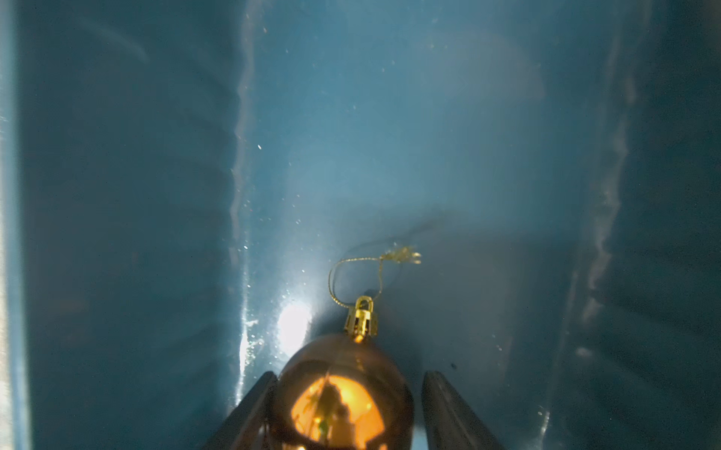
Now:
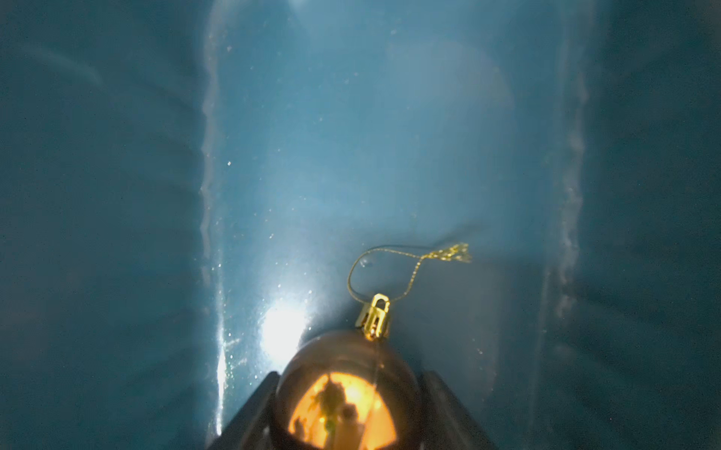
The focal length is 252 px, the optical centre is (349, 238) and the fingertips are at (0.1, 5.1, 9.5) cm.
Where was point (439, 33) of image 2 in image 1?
[483, 28]
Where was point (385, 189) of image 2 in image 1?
[415, 180]
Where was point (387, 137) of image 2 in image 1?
[421, 130]
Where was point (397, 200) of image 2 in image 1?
[427, 192]
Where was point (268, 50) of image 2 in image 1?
[304, 34]
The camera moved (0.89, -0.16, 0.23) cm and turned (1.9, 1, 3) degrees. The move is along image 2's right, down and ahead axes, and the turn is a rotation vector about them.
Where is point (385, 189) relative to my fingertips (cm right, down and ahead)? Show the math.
Same point in image 1: (415, 180)
Lens distortion: small
With the camera's turn undone = (415, 180) rotated by (-1.9, -1, -3) degrees = (407, 186)
Disparity in x = 407 - 385 = 22 px
Pixels from centre = 407 - 349 = 58 px
Depth = (focal length × move right - pixels from centre × move ahead) / disparity = (252 × 0.89 - 58 × 0.23) / 22 = (224.28 - 13.34) / 22 = 210.94 / 22 = 9.6 cm
Right of the camera ≈ 1.4 cm
Down from the camera ≈ -1.7 cm
Offset = (right, down, depth) - fingertips = (1.4, -1.7, 9.6) - (0.1, 5.1, 9.5) = (1.3, -6.8, 0.1) cm
Between the fingers? no
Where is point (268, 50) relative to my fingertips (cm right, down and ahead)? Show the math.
Same point in image 1: (304, 34)
Lens distortion: small
With the camera's turn undone = (304, 34) rotated by (-1.9, -1, -3) degrees = (290, 49)
Disparity in x = 290 - 268 = 22 px
Pixels from centre = 290 - 349 = -59 px
Depth = (focal length × move right - pixels from centre × move ahead) / disparity = (252 × 0.89 - (-59) × 0.23) / 22 = (224.28 - (-13.57)) / 22 = 237.85 / 22 = 10.8 cm
Right of the camera ≈ -3.5 cm
Down from the camera ≈ -7.5 cm
Offset = (right, down, depth) - fingertips = (-3.5, -7.5, 10.8) - (0.1, 5.1, 9.5) = (-3.6, -12.6, 1.3) cm
Between the fingers? no
